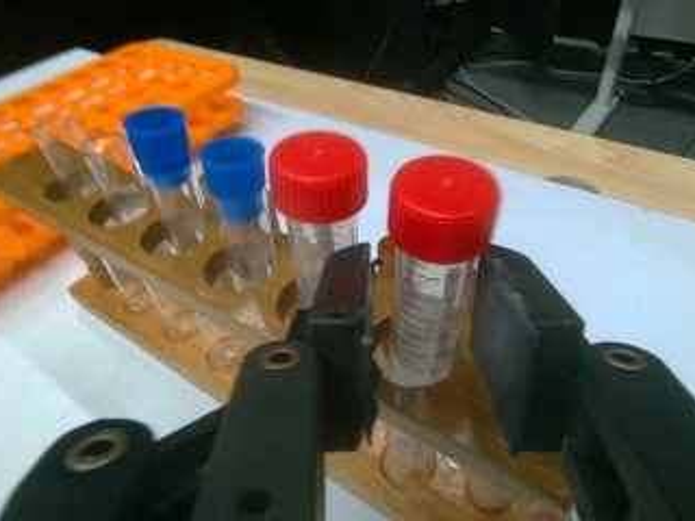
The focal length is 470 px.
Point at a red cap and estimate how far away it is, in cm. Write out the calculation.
Location: (444, 209)
Opposite edges: (389, 210), (496, 210)
Apparent size = 496 - 389 = 107 px
Actual size ≈ 1.6 cm
Distance = focal length · actual size / apparent size = 470 · 1.6 / 107 = 7.0 cm
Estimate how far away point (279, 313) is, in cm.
12.9
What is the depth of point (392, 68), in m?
1.547
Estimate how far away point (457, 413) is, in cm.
10.6
